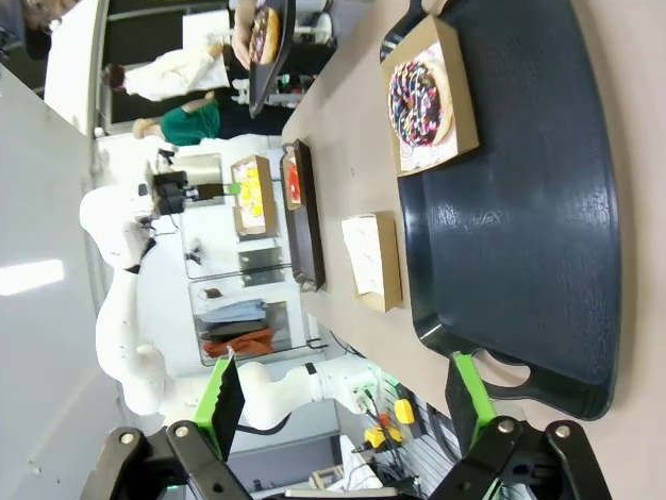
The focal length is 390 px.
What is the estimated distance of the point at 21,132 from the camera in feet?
6.972

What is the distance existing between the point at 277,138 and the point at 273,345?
7.949 ft

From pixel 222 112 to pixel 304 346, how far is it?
2.822 meters

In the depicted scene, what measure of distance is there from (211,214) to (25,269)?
90.49 inches

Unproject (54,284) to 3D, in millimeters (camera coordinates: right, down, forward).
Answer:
(-2287, 271, 2591)

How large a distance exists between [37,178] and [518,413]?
3374mm

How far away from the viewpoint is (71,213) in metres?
3.085

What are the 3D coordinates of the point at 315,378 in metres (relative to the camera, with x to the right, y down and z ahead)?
(-0.050, 0.362, 1.050)

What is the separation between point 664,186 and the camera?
0.172m

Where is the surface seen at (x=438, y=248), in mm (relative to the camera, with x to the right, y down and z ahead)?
(121, -2, 432)

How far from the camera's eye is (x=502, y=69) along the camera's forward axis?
0.285 metres

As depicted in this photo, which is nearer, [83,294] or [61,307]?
[61,307]

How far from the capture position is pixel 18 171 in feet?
6.884

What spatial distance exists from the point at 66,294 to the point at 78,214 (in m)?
0.899

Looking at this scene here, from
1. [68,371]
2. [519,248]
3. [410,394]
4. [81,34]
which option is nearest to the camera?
[519,248]

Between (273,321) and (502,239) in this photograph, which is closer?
(502,239)

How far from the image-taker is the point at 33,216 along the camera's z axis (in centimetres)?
232.3

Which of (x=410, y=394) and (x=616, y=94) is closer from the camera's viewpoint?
(x=616, y=94)

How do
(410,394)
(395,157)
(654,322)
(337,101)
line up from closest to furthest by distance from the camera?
(654,322) < (395,157) < (337,101) < (410,394)

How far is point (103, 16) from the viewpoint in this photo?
10.683ft

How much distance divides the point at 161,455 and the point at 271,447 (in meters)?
5.026

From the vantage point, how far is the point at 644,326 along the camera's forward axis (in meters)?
0.196

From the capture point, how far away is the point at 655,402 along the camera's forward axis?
0.182m
